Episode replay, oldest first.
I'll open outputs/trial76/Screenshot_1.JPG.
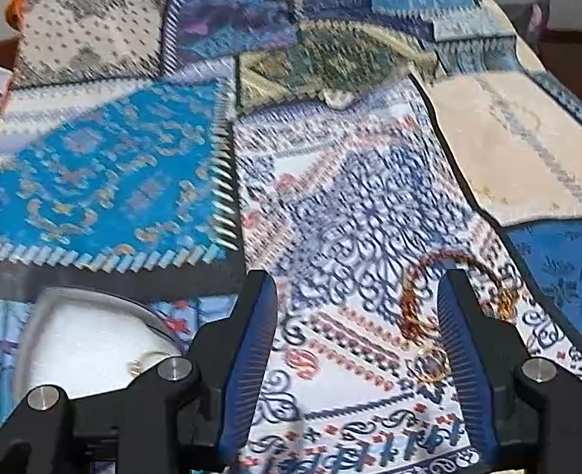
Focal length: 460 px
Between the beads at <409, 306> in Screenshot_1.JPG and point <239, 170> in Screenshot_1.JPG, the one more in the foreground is the beads at <409, 306> in Screenshot_1.JPG.
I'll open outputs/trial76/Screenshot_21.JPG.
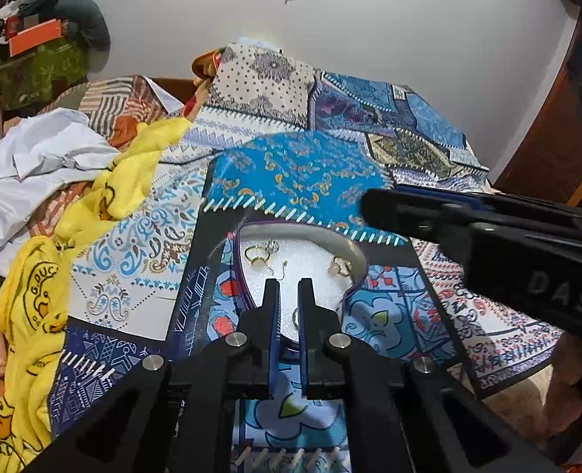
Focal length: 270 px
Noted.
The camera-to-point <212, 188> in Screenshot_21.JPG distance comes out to 25.1 centimetres.
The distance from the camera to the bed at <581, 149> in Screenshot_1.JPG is 33.7 centimetres.
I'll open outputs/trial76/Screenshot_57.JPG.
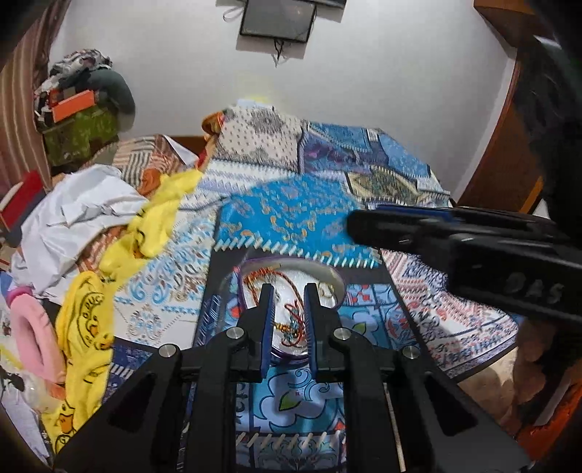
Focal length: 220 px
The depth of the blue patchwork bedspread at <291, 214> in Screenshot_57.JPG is 30.8 centimetres.
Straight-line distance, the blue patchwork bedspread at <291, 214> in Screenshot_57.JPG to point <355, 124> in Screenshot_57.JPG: 139.2 centimetres.
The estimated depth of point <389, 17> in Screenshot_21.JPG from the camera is 100.8 centimetres.
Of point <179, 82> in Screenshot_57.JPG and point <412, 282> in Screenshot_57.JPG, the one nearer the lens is point <412, 282> in Screenshot_57.JPG.
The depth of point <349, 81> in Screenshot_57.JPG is 117.1 centimetres.
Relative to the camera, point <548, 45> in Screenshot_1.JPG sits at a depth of 177.8 centimetres.
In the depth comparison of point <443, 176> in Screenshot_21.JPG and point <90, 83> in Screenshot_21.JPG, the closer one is point <443, 176> in Screenshot_21.JPG.
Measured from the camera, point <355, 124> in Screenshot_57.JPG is 139.6 centimetres away.
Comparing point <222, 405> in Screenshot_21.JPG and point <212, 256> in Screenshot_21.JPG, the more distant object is point <212, 256> in Screenshot_21.JPG.
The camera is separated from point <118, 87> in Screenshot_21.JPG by 67.3 centimetres.
